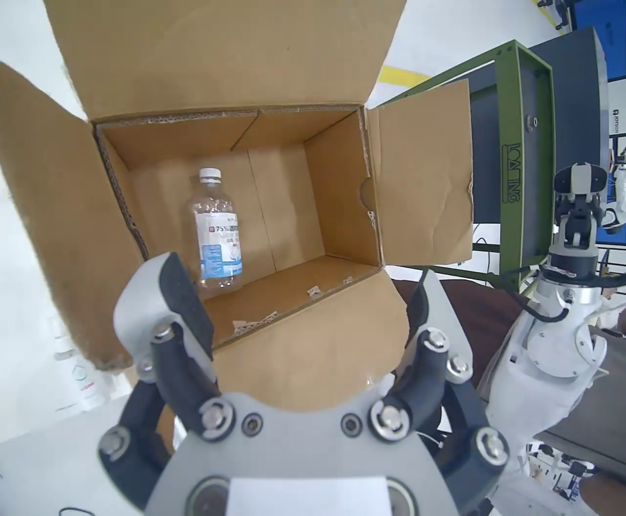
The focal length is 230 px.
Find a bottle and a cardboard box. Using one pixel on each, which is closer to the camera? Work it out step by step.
Bottle: at (212, 208), depth ≈ 33.0 cm
Cardboard box: at (338, 190), depth ≈ 39.6 cm
Compare the depths: 33.0 < 39.6
Closer to the camera: bottle
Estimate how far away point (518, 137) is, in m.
0.57
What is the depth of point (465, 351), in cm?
8.5
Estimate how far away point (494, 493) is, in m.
0.36
